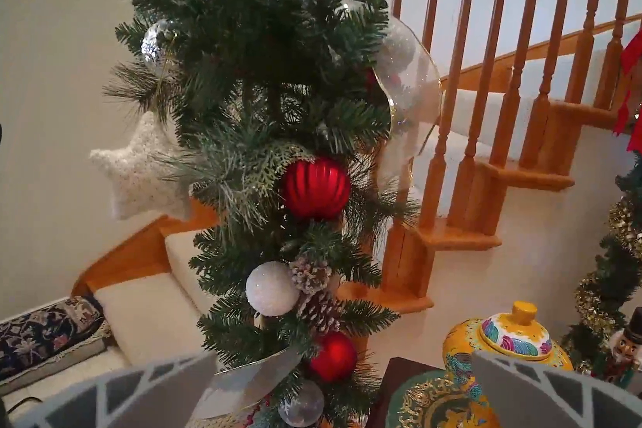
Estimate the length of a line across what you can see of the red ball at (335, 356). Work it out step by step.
True size ≈ 7.5 cm
Edge pixels: (323, 382), (346, 334)
Size in the image = sqrt((346 - 323)^2 + (382 - 334)^2) = 53 px
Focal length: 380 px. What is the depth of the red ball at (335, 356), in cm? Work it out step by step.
Distance = focal length * true size / size in the image = 380 * 7.5 / 53 = 53.8 cm
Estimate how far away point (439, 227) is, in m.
1.07
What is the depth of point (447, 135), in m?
1.00
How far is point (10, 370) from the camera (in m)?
1.19
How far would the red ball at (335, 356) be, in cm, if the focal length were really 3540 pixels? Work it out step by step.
Distance = focal length * true size / size in the image = 3540 * 7.5 / 53 = 500.9 cm
